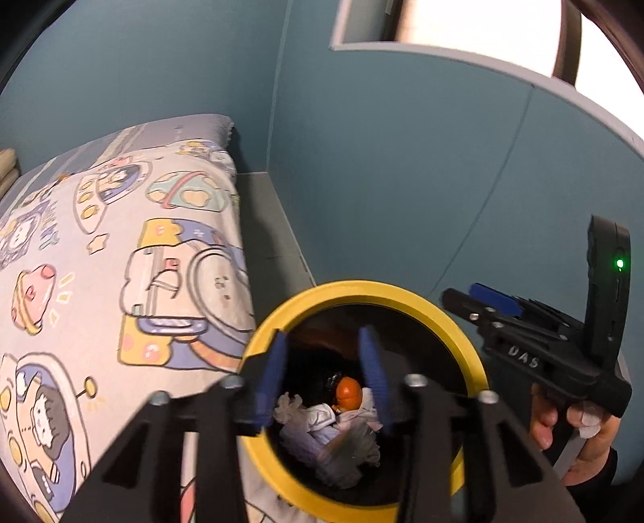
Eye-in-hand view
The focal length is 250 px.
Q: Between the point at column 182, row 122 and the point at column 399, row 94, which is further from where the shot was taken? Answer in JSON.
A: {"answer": "point at column 182, row 122"}
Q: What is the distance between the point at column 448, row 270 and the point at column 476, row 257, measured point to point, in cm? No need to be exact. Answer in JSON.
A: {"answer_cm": 6}
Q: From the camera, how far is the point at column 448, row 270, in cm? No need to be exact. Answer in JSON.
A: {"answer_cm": 37}
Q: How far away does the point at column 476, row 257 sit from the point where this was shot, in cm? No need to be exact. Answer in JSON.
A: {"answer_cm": 32}
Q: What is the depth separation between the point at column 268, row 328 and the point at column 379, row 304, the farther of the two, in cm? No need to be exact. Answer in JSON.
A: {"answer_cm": 7}
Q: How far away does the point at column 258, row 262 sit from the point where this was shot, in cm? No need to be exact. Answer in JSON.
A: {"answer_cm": 103}
